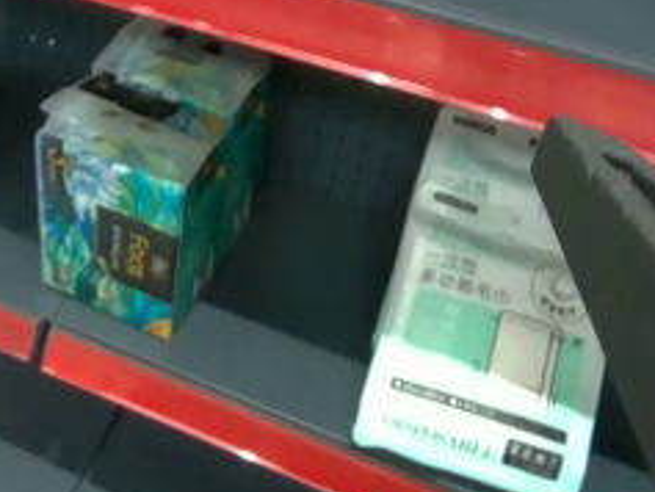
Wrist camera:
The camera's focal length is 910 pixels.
Operator: Depth of pixel (490, 89) from the viewer in cm?
Robot: 50.3cm
Operator: closest to cam between the white-and-green pack at (490, 322) and the teal box at (142, 169)?
Robot: the teal box
Operator: Note to self: check how much farther pixel (496, 407) is from the camera than pixel (178, 186). Answer in cm.
Robot: 10.1cm
Operator: Find the distance between pixel (95, 200) and the camera. Answer in cm.
Robot: 69.7cm
